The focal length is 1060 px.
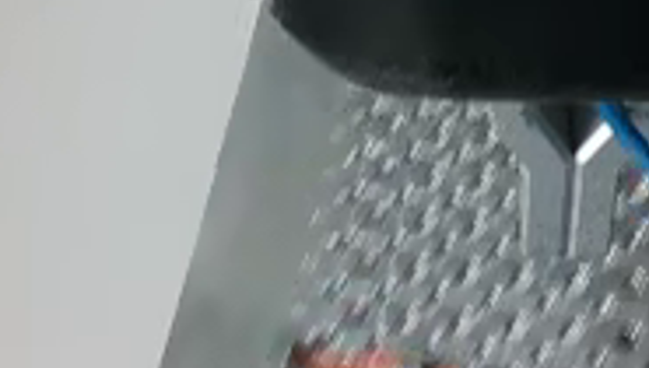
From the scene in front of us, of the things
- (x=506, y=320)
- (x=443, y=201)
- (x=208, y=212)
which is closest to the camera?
(x=506, y=320)

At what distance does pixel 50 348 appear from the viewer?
17.69 inches

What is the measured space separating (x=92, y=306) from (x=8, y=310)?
0.038 meters

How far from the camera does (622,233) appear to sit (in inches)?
14.60

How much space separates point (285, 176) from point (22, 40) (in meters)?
0.172

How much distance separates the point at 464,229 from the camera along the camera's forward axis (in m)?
0.392

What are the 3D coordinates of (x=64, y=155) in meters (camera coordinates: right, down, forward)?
(-0.112, -0.012, 0.491)

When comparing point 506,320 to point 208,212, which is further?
point 208,212

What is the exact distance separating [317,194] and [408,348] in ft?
0.252

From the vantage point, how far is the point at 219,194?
17.50 inches

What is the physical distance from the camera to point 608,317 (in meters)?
0.360

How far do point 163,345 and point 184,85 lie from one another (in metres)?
0.120

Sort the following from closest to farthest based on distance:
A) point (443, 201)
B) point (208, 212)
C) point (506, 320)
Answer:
point (506, 320) → point (443, 201) → point (208, 212)

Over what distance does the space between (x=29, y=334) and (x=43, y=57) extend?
0.137m

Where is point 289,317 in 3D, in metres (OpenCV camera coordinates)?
(-0.013, 0.050, 0.407)

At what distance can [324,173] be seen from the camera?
1.397ft

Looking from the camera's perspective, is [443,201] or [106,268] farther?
[106,268]

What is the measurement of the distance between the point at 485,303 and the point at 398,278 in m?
0.035

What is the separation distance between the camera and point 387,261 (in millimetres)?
398

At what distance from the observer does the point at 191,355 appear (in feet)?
1.377

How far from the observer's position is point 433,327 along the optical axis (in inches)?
14.98

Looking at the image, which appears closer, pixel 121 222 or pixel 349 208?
pixel 349 208

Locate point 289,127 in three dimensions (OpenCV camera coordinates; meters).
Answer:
(-0.014, -0.023, 0.444)
